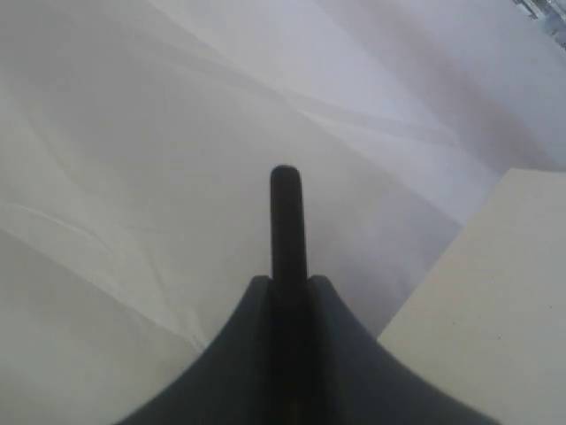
The distance between the camera and pixel (157, 90) comes out to three hundred eighty-two millimetres.
The estimated distance from pixel (495, 37) to pixel (87, 339) is four hundred seventy-two millimetres.
Pixel (21, 291) sits three hundred ninety-five millimetres from the camera.
The 3D distance between pixel (423, 72) and pixel (157, 90) comes to two hundred forty-two millimetres.
Measured from the camera, pixel (80, 333) is four hundred seven millimetres away.
In this image, the depth of pixel (436, 196) is roughly four hundred twenty-nine millimetres.
As the crow flies, pixel (436, 196) to pixel (21, 291) is three hundred ninety-six millimetres.
